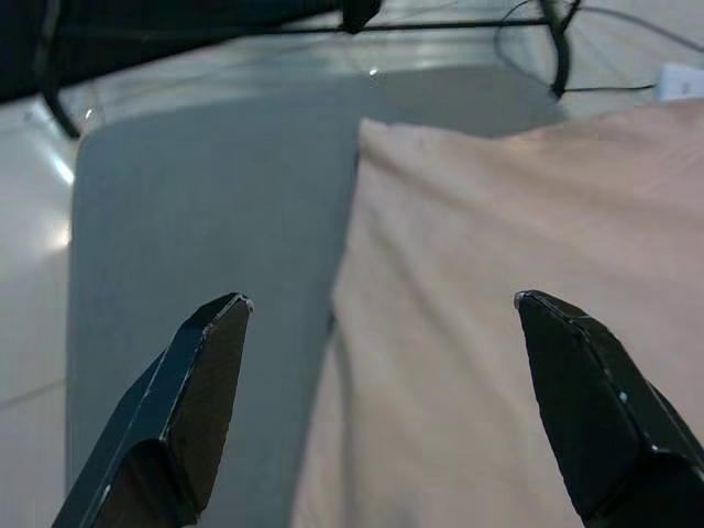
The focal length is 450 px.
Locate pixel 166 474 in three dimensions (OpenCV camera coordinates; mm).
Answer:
(-29, 32, 68)

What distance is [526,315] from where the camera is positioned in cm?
10.8

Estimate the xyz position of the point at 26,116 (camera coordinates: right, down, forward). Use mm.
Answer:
(-646, -289, 877)

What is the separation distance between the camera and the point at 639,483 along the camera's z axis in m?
0.07

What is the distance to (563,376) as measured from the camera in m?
0.09

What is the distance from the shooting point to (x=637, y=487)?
0.07 metres

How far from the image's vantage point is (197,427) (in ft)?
0.25

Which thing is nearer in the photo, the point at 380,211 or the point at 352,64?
the point at 380,211

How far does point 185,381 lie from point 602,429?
69mm

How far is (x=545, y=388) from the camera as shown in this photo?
0.10 metres

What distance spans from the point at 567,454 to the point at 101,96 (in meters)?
1.04

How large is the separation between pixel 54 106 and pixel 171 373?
0.95 meters

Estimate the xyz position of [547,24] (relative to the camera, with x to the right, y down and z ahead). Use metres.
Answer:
(0.374, -0.469, 0.877)

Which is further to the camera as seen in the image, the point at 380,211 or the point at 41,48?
the point at 41,48

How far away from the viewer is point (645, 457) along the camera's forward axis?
0.213 ft

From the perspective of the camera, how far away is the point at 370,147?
0.41 meters

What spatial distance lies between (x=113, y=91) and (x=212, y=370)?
100.2 cm

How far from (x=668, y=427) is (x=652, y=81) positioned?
3.730 feet

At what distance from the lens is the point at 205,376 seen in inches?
3.14
